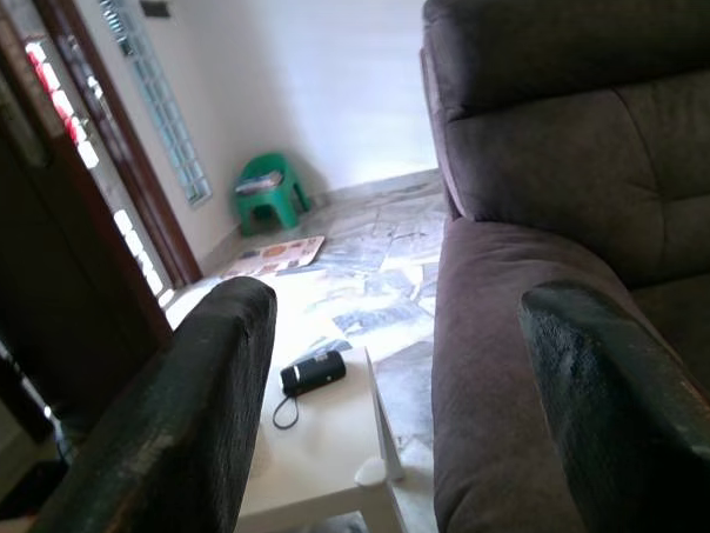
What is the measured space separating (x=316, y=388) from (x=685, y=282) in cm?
62.6

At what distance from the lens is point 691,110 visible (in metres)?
0.683

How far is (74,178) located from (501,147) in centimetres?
68.6

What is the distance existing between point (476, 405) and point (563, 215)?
430mm

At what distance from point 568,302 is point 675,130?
2.528ft

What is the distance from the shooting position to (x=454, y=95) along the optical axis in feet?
2.554

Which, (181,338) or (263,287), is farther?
(263,287)

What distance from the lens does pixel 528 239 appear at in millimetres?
711

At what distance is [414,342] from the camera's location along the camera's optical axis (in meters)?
1.461

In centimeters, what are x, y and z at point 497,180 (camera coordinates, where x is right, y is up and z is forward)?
(22.9, 13.8, 75.5)

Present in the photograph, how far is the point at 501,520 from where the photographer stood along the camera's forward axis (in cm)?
32.6

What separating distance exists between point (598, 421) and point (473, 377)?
39.5cm

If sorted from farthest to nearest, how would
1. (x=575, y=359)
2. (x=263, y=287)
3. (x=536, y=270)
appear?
1. (x=536, y=270)
2. (x=263, y=287)
3. (x=575, y=359)

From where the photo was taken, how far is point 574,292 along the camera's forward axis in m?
0.090

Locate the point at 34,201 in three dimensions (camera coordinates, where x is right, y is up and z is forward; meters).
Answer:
(-0.566, 0.114, 0.846)

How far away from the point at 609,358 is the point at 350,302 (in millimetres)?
1718

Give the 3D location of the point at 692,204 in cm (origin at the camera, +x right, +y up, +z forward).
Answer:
(50.8, 9.4, 69.5)

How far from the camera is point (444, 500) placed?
0.370 m

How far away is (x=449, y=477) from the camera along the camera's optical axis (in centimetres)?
37.8

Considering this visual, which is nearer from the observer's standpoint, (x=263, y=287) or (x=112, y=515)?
(x=112, y=515)

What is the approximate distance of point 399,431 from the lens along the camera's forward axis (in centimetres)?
116.0

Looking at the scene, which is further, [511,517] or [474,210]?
[474,210]

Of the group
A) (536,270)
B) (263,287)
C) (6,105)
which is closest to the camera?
(263,287)
